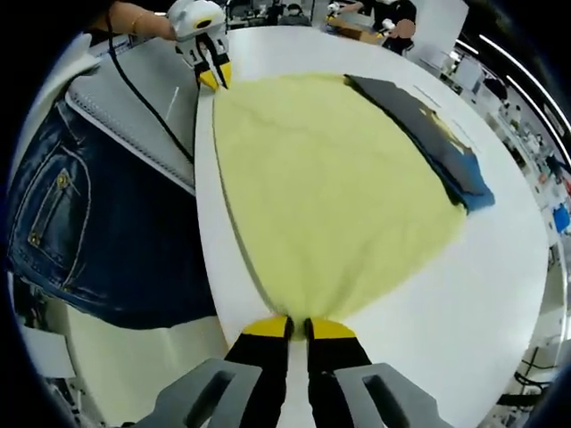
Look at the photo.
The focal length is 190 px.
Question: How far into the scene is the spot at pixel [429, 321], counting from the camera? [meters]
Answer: 0.117 m.

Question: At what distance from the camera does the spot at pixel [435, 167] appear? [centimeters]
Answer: It's roughly 18.5 cm from the lens.

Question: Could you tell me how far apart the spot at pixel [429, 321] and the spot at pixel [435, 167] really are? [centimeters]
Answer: The distance is about 18.6 cm.

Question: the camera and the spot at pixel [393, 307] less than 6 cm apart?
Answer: No.

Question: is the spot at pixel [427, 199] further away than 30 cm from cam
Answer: No.

